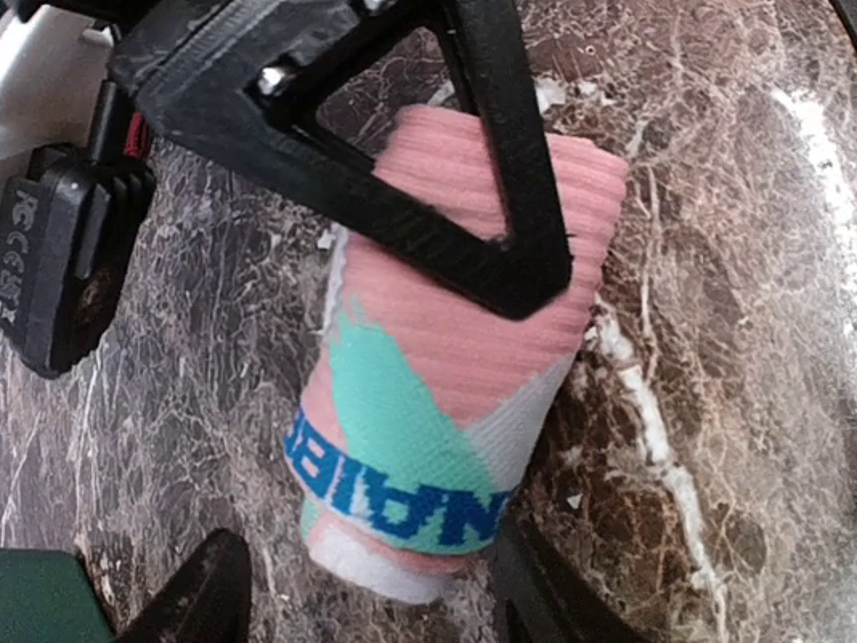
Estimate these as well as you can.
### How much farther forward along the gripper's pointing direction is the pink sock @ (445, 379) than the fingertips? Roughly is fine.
~2 centimeters

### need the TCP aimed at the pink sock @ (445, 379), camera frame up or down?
up

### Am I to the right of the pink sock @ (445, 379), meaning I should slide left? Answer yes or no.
no

